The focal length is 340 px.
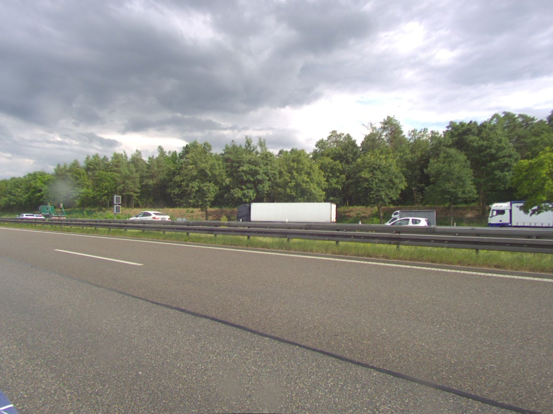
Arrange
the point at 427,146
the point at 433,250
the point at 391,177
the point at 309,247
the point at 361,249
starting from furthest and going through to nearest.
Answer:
the point at 427,146, the point at 391,177, the point at 309,247, the point at 361,249, the point at 433,250

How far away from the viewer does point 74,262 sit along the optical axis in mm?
9714

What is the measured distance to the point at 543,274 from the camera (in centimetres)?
800

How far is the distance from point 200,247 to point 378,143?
218 feet

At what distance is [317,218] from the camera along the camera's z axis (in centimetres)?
5255

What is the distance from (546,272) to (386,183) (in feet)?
158

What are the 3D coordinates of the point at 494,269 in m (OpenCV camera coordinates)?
(5.16, 1.45, 8.58)

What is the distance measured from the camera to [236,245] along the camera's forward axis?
13.6 m

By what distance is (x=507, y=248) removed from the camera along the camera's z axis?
28.5 feet

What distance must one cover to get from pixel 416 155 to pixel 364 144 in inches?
436

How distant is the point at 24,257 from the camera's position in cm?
1083

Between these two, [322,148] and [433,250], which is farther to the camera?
[322,148]

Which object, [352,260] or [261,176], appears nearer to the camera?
[352,260]

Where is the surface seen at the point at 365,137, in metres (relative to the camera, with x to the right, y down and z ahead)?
(18.83, -14.52, 75.32)

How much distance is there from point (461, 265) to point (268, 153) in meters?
58.1

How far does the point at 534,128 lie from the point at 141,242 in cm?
7606

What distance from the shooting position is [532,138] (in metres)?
59.4

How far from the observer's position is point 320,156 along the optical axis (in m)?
79.5

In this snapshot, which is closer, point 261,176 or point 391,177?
point 391,177

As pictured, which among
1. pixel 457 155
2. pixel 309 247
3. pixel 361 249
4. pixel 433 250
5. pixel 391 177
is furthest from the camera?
pixel 391 177

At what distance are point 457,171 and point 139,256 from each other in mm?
47697

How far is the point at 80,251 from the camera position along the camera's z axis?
12390 mm

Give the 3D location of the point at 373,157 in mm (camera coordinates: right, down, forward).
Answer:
(15788, -7870, 58088)
